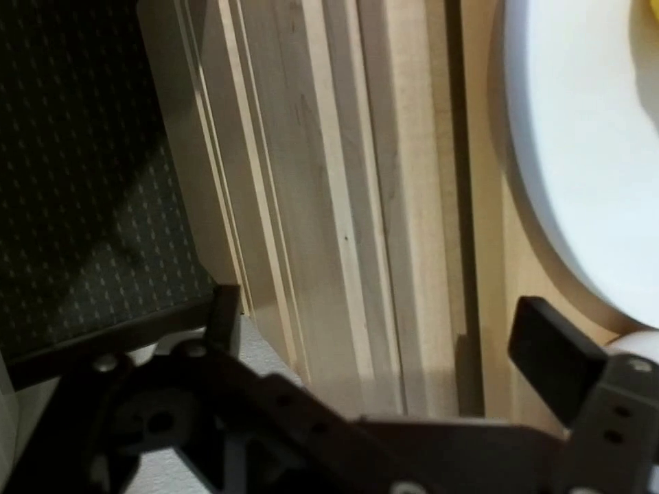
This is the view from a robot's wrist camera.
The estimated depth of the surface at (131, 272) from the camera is 86 cm.
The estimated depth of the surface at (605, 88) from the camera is 19 cm.
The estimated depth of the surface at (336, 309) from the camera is 32 cm.
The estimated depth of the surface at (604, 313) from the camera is 23 cm.
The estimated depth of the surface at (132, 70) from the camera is 78 cm.
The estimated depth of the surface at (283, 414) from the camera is 9 cm.
